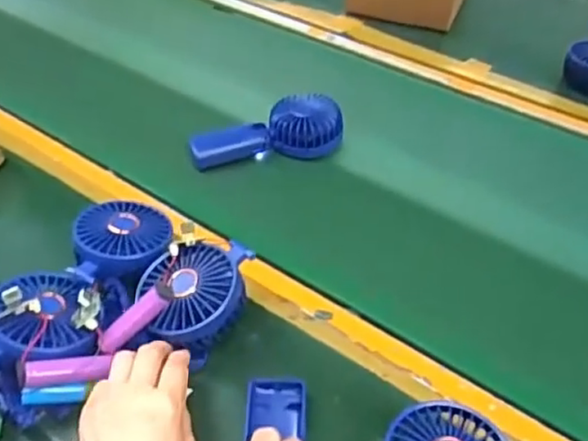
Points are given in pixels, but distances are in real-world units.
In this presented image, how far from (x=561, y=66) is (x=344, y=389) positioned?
0.646 metres

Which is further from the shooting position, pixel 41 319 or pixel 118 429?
pixel 41 319

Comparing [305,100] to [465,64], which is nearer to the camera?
[305,100]

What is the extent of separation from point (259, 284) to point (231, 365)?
76mm

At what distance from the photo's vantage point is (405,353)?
535mm

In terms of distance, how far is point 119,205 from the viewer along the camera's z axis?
59.2 centimetres

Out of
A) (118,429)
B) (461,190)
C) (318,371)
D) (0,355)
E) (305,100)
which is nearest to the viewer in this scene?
(118,429)

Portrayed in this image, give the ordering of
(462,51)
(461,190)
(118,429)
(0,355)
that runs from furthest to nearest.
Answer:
(462,51)
(461,190)
(0,355)
(118,429)

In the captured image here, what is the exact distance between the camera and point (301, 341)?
1.847 ft

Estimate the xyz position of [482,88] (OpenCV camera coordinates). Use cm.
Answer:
(26.0, -18.2, 87.0)

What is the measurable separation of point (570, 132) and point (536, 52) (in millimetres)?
216

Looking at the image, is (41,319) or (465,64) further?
(465,64)

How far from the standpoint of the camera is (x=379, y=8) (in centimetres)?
104.6

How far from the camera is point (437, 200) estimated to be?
35.74 inches

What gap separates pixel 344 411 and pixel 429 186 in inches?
18.84

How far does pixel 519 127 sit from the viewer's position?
83.1 cm

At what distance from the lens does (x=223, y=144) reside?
721 millimetres

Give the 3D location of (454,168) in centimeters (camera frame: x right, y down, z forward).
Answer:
(22.6, -7.4, 88.7)

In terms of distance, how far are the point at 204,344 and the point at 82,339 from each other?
94mm

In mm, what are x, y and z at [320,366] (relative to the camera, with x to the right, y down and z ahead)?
(22, 124, 536)

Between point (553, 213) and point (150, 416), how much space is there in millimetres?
618

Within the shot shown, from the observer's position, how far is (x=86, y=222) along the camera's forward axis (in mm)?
571

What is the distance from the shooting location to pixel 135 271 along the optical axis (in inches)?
21.69
